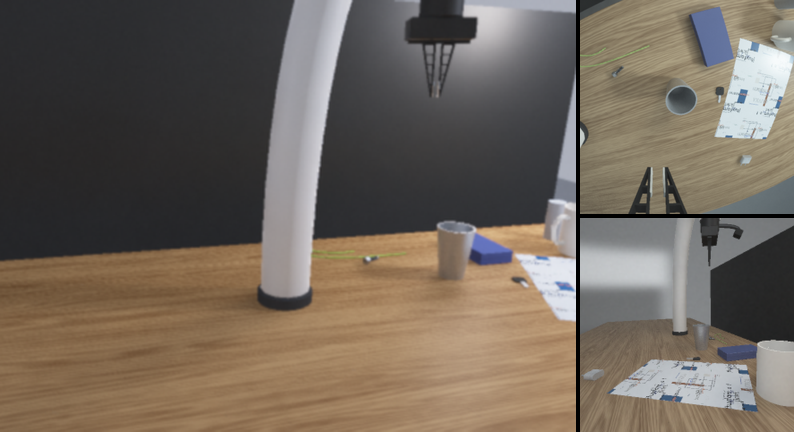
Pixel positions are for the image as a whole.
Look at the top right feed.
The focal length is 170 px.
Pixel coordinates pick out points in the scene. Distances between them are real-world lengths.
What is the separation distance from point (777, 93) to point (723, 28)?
0.922ft

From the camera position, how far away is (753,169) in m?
0.64

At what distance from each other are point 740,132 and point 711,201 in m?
0.36

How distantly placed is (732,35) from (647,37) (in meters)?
0.21

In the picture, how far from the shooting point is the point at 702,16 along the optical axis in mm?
358

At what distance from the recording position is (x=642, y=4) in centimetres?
34.4

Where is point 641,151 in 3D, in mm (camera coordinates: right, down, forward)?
(-139, 137, 511)

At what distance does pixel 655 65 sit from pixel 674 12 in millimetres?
137

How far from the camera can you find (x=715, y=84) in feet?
1.51

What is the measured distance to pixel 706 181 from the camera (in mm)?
621

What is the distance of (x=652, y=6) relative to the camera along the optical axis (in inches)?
13.81

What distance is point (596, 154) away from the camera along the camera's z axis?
490 millimetres

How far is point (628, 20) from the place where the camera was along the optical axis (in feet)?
1.16

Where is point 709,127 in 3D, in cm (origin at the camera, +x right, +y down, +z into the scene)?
(6.9, 6.0, 51.6)

